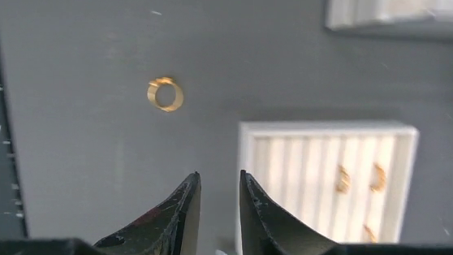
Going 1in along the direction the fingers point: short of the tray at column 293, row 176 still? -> Yes.
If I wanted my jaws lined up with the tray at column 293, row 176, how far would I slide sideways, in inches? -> right: 2.2
